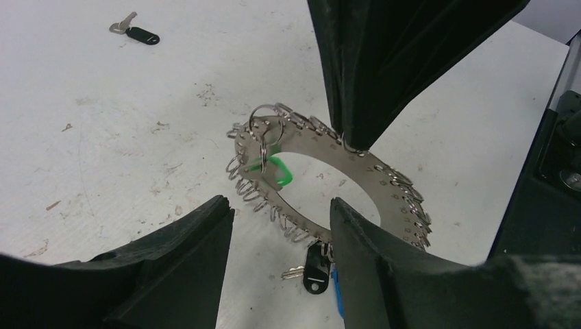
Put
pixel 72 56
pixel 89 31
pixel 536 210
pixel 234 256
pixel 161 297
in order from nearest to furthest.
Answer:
pixel 161 297 < pixel 234 256 < pixel 536 210 < pixel 72 56 < pixel 89 31

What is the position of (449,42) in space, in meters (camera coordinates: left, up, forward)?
(-0.058, 0.045, 0.105)

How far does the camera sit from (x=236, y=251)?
265mm

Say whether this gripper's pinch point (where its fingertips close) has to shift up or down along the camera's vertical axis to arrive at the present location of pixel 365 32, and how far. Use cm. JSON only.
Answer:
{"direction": "up", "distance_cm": 5.7}

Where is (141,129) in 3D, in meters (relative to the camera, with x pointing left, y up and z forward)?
(0.161, 0.042, 0.323)

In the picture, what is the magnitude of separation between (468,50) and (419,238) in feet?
0.340

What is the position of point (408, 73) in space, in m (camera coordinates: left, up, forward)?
(-0.044, 0.035, 0.109)

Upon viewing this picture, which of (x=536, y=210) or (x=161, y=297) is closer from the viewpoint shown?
(x=161, y=297)

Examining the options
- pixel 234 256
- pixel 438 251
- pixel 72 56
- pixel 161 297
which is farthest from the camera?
pixel 72 56

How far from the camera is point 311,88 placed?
0.387 meters

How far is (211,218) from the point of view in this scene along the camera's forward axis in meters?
0.112

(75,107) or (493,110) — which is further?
(493,110)

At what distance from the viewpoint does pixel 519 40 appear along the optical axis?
51.0 cm

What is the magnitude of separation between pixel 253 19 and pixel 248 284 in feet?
1.260

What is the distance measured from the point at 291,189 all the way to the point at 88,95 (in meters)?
0.259

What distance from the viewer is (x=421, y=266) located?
6.3cm

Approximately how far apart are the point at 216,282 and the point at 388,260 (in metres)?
0.076

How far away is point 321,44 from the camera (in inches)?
4.39

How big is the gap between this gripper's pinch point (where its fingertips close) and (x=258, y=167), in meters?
0.055

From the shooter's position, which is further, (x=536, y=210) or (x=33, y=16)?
(x=33, y=16)

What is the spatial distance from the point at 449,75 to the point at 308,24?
22.6 centimetres

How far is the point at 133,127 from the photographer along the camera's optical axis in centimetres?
32.4

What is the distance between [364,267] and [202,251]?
0.179ft

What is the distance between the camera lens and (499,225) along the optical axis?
1.020 feet

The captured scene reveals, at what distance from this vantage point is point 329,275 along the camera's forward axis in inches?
10.28

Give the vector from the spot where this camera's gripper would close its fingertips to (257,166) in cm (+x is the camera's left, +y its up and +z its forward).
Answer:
(1.6, 1.8, 5.0)

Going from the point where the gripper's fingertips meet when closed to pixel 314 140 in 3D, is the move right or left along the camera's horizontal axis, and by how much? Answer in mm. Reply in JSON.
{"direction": "right", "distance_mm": 19}
